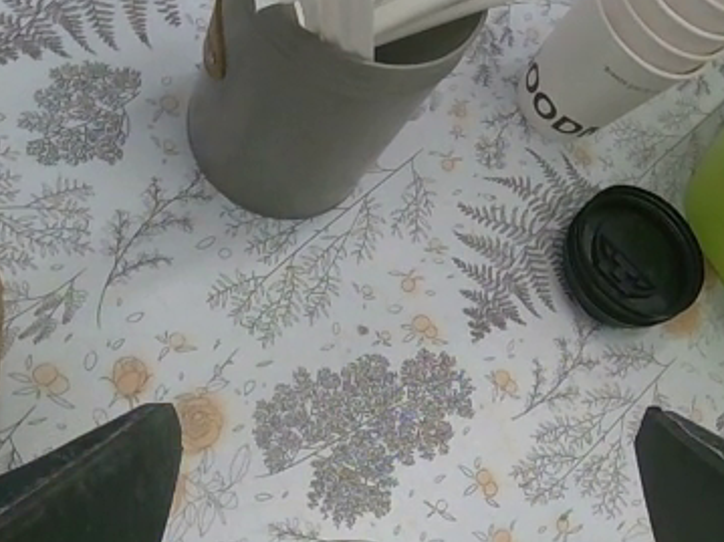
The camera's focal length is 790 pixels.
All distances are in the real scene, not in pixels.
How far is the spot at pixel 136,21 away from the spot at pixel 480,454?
Straight line: 31.4 centimeters.
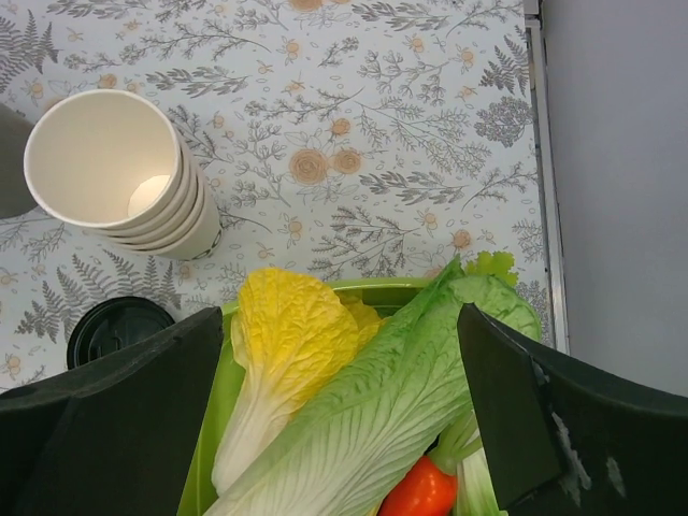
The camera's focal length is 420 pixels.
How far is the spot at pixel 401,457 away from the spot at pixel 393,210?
Straight line: 25.2 centimeters.
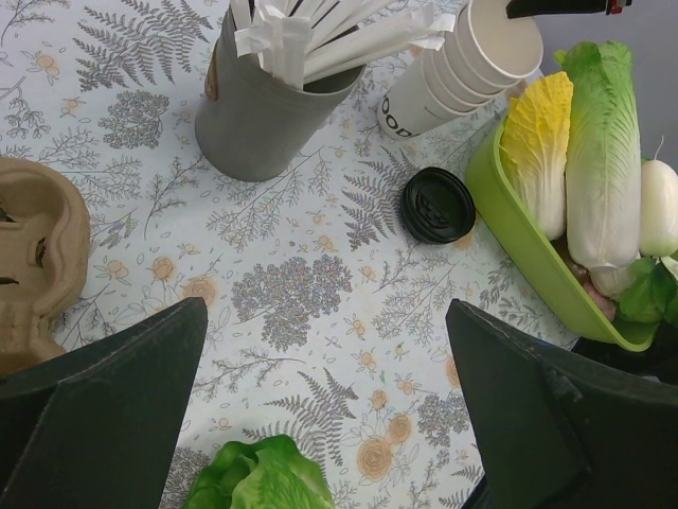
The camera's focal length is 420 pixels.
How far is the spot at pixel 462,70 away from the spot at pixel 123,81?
Straight line: 32.0 centimeters.
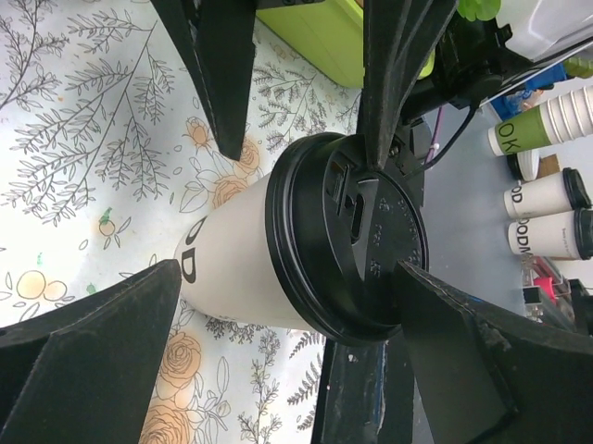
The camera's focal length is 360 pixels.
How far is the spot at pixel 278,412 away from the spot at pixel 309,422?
Straight line: 3.0 centimeters.
